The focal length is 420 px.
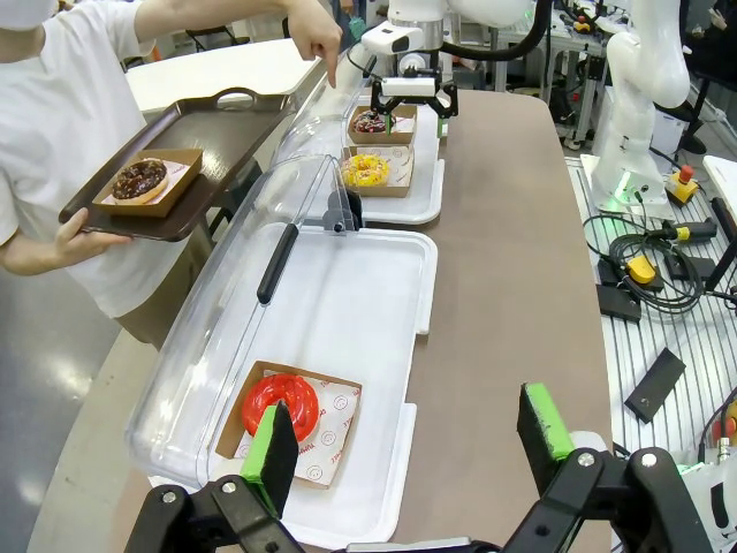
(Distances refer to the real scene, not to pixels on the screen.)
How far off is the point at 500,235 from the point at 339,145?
0.970 ft

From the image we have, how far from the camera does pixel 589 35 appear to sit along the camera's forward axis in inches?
73.49

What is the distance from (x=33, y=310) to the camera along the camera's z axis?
183.0cm

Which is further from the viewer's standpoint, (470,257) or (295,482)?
(470,257)

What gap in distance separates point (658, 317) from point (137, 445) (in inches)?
34.15

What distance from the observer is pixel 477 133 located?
85.9 centimetres

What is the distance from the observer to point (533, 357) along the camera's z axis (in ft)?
1.684

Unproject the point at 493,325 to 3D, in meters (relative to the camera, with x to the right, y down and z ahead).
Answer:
(0.172, 0.059, 0.550)

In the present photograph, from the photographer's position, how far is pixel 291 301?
596 mm

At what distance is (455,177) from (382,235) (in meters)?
0.220

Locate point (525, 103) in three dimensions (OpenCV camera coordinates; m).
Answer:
(0.405, -0.458, 0.951)

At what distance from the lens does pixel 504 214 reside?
2.251 feet

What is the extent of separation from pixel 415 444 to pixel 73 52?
75.1 cm

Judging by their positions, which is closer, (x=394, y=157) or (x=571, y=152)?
(x=394, y=157)

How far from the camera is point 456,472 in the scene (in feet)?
1.412

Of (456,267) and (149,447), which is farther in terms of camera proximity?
(456,267)

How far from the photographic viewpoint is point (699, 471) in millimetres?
400
